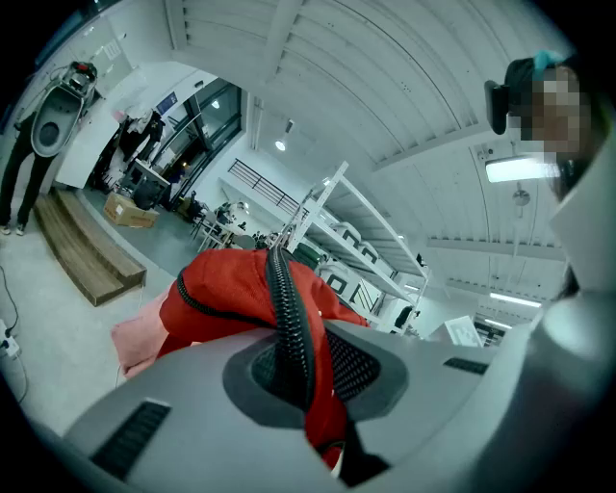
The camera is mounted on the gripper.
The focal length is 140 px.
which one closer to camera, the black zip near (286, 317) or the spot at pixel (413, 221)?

The black zip near (286, 317), it seems.

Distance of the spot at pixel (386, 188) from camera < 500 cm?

Yep.

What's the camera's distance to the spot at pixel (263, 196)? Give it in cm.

It's 594.5 cm away.

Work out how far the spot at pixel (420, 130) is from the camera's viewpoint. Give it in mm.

About 1040 mm.

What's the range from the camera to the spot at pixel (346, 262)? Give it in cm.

Maybe 174.0 cm.

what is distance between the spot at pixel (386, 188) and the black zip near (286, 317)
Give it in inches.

roughly 97.5 in

